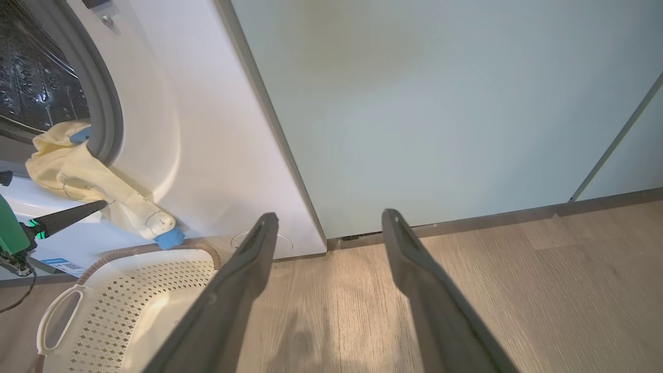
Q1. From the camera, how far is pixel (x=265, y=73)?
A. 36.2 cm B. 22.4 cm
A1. B

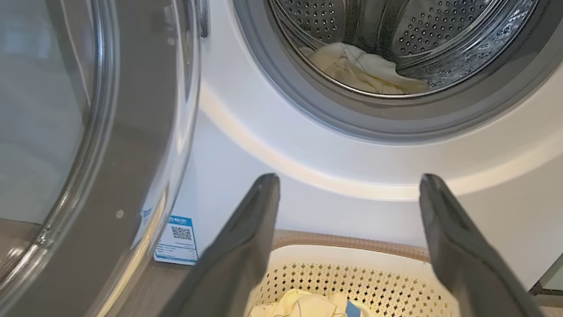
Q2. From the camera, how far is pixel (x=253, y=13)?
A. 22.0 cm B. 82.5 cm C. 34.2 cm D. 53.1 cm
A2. C

